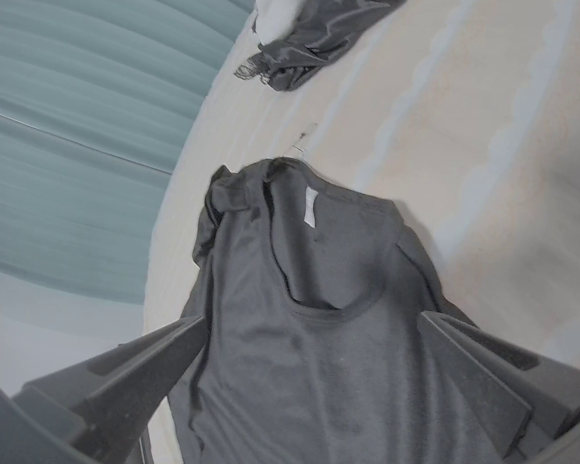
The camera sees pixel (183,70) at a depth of 113.5 cm.
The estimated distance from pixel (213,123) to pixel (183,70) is 90.3 cm.
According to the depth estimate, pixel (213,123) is 64.5 cm from the camera.
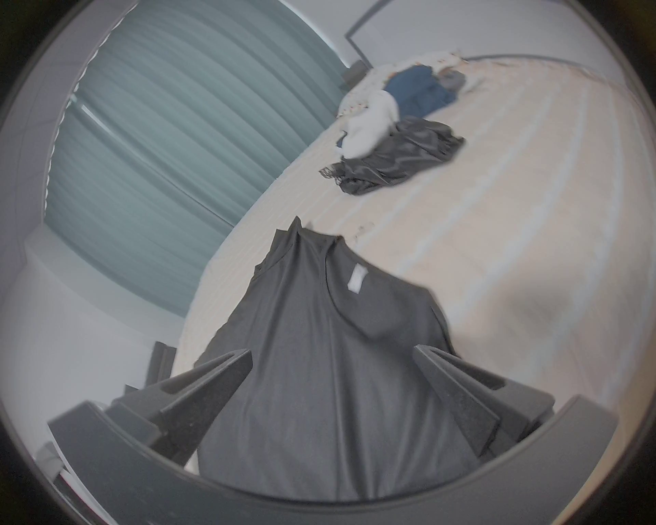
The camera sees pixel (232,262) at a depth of 71.5 cm.
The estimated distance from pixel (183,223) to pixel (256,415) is 178.9 cm.
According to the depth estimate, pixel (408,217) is 21.7 cm from the camera.
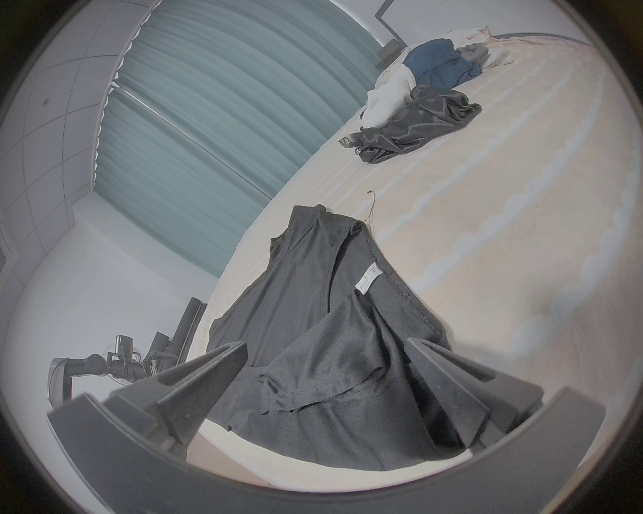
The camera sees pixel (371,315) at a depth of 14.1 cm.
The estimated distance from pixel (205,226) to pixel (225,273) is 122.4 cm.
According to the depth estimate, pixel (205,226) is 186.9 cm from the camera.
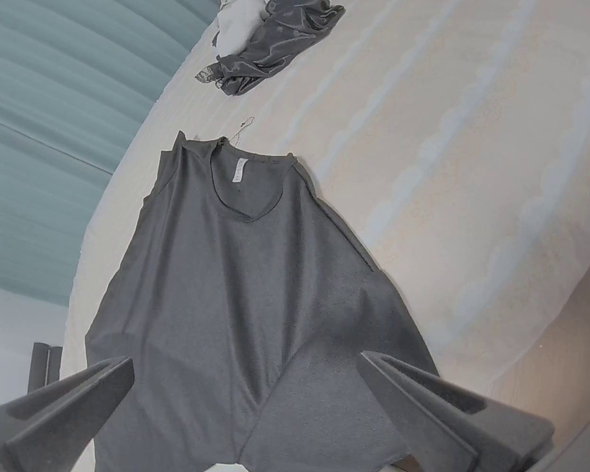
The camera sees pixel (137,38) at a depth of 99.1 cm.
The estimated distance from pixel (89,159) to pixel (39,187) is 44.8 cm.
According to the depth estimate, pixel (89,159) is 123.3 cm from the camera.
